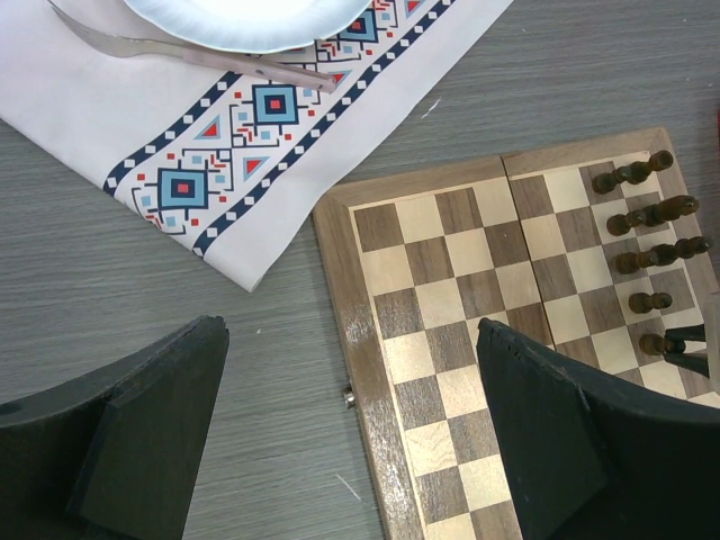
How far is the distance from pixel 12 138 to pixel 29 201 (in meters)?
0.049

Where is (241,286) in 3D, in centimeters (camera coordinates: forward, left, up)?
(30.6, 8.3, -1.0)

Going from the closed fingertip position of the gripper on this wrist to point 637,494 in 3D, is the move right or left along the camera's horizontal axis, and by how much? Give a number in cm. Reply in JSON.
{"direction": "right", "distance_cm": 4.5}

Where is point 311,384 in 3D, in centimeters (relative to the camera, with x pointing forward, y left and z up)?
(31.1, 3.5, -7.9)

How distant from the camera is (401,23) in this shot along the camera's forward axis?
0.358m

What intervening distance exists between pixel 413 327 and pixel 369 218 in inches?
3.19

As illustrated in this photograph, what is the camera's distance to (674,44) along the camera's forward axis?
387mm

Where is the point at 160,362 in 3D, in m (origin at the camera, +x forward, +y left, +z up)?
(0.100, 0.046, -0.021)

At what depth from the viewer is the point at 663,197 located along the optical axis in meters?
0.336

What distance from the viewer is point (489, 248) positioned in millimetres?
314

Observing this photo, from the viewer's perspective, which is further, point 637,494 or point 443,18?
point 443,18

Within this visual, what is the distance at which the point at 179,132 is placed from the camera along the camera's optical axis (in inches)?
12.66

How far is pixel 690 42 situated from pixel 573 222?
22.6cm

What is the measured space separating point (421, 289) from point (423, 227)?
0.044 m

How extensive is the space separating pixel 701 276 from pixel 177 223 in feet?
1.266

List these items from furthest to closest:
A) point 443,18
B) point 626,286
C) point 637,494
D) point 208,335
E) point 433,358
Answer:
point 443,18 → point 626,286 → point 433,358 → point 208,335 → point 637,494

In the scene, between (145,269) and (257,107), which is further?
(257,107)

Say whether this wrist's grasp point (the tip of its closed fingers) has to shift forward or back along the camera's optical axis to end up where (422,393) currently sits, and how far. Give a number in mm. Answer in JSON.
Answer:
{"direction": "forward", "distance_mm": 146}

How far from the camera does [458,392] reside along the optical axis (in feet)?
0.975

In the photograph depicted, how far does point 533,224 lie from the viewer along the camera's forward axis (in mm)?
320

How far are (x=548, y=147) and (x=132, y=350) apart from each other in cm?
33.4

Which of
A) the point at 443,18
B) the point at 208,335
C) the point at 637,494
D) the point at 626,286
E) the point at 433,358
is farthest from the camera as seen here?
the point at 443,18

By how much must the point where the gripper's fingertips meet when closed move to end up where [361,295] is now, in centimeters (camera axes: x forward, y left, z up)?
(15.1, -0.4, 0.3)

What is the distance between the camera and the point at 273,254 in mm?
305

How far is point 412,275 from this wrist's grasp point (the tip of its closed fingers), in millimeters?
162

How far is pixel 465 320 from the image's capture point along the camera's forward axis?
305mm

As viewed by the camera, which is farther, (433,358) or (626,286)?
(626,286)
